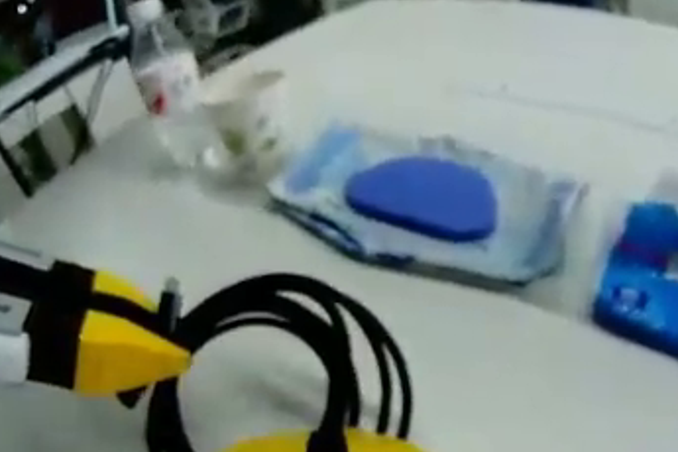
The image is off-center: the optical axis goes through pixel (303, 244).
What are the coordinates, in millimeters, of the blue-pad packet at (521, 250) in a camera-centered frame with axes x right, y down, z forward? [115, 2, 215]
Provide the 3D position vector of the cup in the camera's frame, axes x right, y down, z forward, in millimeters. [-57, -105, 299]
